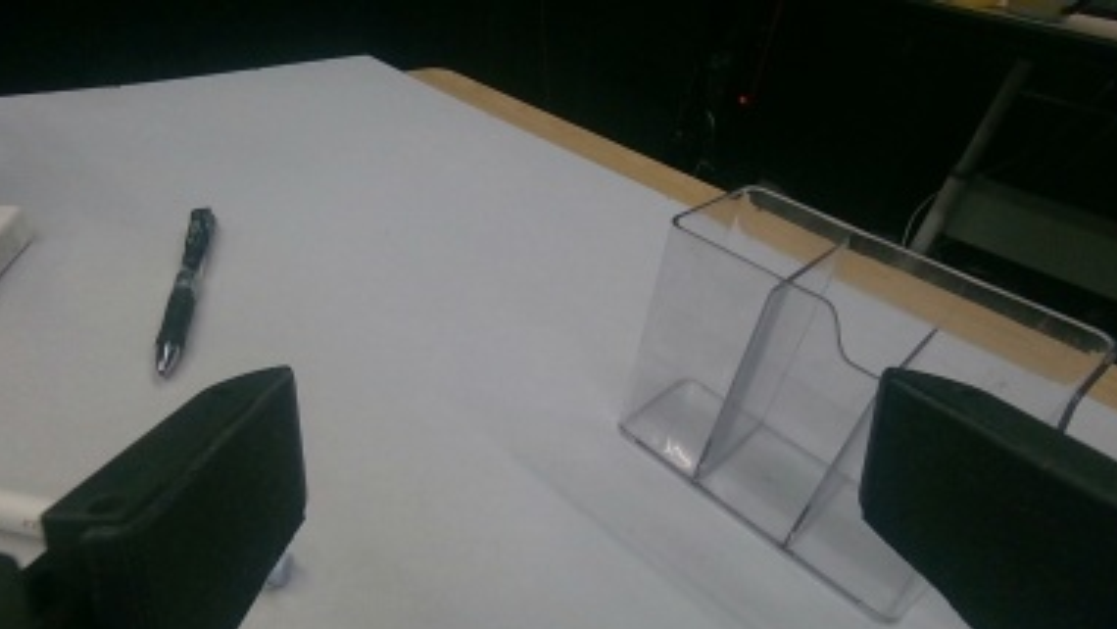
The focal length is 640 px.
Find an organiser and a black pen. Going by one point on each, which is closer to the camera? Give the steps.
Organiser: at (798, 307), depth ≈ 19.7 cm
Black pen: at (174, 330), depth ≈ 28.8 cm
Comparison: 19.7 < 28.8
Answer: organiser
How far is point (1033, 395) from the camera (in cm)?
21.1
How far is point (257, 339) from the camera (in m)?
0.30
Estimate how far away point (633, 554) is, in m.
0.23
